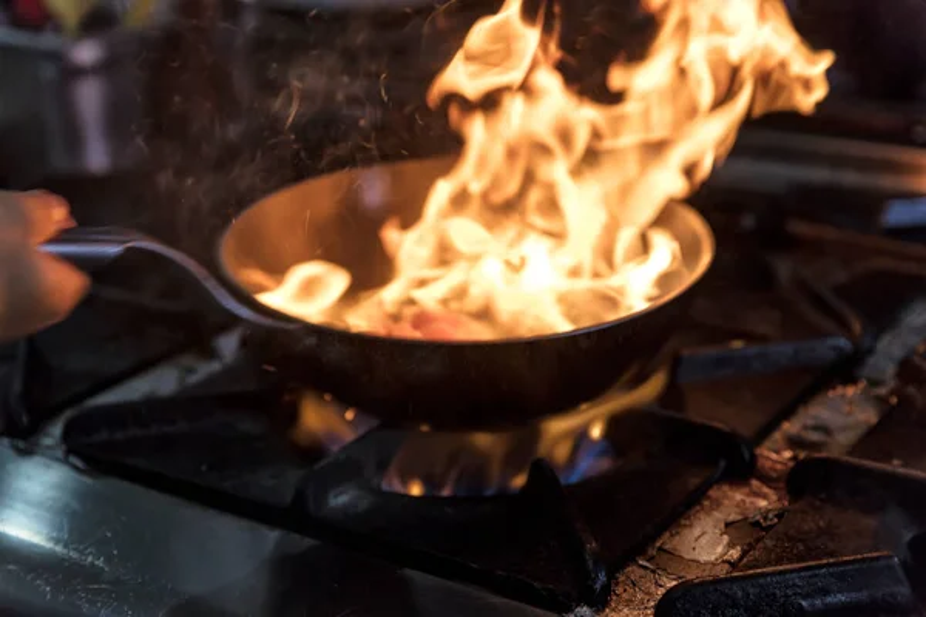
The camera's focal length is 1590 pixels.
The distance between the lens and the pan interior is 102.4 centimetres.
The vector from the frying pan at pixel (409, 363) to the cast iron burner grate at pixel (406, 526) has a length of 8.8 centimetres.
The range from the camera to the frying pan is 79.8 centimetres.
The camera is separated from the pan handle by 84.6 centimetres.
